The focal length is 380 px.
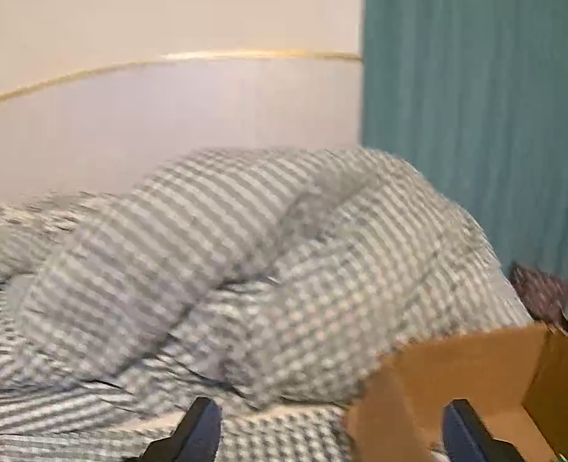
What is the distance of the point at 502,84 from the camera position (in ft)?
4.522

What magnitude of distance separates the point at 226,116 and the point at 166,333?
3.015 ft

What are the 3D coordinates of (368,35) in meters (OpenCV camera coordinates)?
(0.274, -0.716, 1.227)

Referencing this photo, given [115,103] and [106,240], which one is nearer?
[106,240]

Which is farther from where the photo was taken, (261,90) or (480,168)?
(480,168)

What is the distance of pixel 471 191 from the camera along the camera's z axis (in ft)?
5.047

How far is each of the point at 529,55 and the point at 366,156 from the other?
1366 millimetres

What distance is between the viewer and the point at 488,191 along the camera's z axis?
155.3 cm

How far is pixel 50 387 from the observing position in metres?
0.437

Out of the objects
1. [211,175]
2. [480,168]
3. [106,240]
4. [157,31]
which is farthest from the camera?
[480,168]

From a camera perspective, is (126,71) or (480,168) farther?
(480,168)

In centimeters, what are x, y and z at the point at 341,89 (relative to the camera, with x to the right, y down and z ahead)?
(18.6, -49.7, 125.9)

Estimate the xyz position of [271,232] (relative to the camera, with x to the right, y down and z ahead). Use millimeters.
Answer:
(-15, 1, 489)

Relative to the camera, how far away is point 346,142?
131.8cm

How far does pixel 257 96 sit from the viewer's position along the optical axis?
122.6cm

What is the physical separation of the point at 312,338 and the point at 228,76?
3.304 feet

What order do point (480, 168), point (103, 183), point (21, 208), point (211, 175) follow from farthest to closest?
point (480, 168) > point (103, 183) > point (21, 208) > point (211, 175)

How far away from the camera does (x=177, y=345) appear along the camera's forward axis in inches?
19.05

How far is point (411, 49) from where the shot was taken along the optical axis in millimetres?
1283

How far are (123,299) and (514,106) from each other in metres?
1.686

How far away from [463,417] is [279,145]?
1.244 m

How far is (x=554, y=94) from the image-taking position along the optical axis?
1.409 m

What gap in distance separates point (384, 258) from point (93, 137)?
109.3 centimetres
